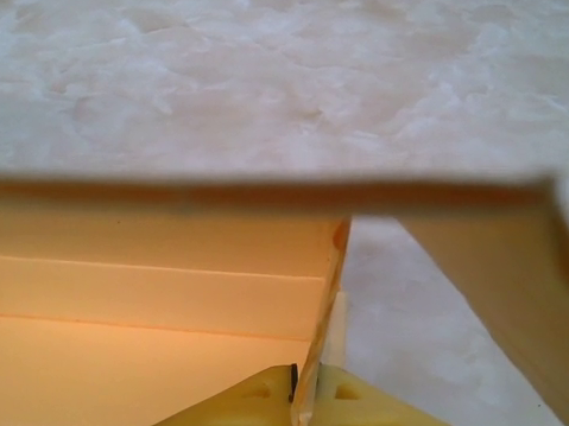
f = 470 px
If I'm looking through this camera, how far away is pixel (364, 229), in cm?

21.6

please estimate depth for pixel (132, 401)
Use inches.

6.5

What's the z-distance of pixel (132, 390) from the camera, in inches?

6.5

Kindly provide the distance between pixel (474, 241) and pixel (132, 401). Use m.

0.159

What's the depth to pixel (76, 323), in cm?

18.1

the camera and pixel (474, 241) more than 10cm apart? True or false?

True

